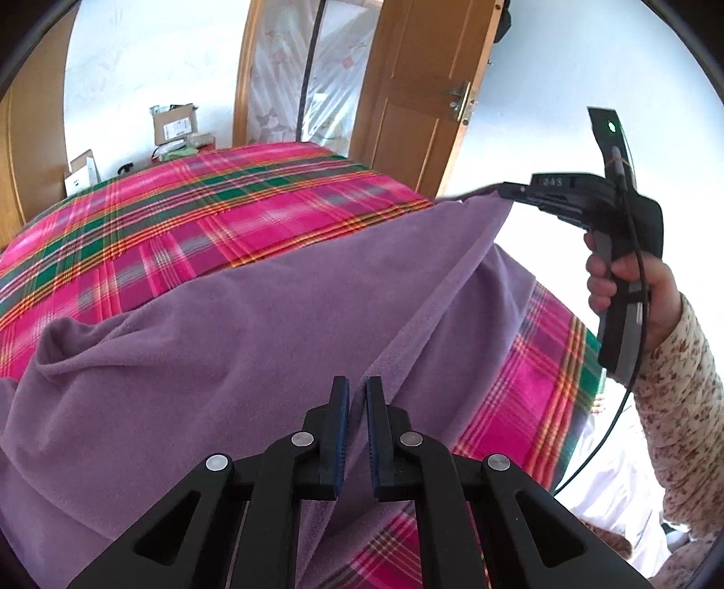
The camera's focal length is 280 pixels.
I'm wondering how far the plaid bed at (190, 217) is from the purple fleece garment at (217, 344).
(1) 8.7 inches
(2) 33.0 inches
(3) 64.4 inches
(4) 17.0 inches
1
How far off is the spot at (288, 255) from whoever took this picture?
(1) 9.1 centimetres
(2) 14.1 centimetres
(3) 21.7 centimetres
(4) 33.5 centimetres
3
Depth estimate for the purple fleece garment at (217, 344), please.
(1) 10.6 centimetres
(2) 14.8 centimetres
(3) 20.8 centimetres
2
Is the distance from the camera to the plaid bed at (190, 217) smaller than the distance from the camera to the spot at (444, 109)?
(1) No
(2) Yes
2
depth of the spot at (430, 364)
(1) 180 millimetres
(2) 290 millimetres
1
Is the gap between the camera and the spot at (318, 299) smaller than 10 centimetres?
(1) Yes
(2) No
2
